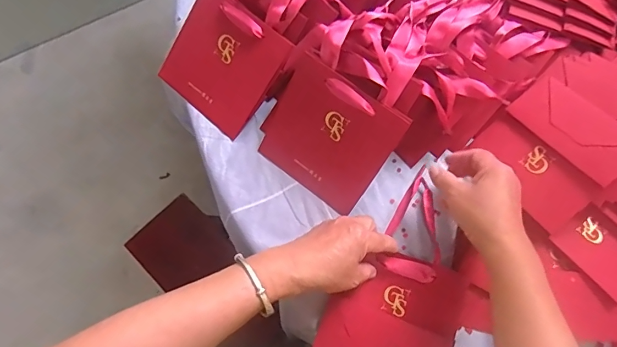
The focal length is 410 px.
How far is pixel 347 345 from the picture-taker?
438 millimetres

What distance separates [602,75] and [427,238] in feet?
0.970

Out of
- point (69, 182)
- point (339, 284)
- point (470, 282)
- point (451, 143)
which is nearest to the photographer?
point (339, 284)

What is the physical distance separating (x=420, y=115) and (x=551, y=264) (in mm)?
227

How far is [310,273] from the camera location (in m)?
0.381

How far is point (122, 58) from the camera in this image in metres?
1.702

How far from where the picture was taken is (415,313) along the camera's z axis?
0.442 metres

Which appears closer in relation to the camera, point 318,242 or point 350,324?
point 318,242

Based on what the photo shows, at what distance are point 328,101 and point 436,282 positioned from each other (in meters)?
0.236

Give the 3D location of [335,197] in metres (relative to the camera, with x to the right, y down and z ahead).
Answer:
(0.033, 0.028, 0.490)

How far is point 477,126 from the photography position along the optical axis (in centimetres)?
50.6

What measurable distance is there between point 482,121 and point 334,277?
0.280 m

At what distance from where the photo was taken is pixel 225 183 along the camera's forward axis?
1.678 ft

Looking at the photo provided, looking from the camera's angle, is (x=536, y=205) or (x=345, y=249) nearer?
(x=345, y=249)

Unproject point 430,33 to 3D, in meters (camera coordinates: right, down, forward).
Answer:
(0.147, -0.168, 0.487)

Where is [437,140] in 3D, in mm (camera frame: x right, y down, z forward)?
(162, -41, 506)

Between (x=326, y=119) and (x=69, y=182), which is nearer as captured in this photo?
(x=326, y=119)

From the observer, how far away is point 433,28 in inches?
19.22

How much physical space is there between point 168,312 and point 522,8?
53.1 centimetres

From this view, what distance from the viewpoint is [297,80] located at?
1.567 ft

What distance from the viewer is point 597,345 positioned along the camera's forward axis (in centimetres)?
43.4

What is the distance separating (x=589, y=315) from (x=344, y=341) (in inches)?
10.78

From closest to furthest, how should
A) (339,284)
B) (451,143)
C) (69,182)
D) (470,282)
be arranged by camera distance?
(339,284)
(470,282)
(451,143)
(69,182)
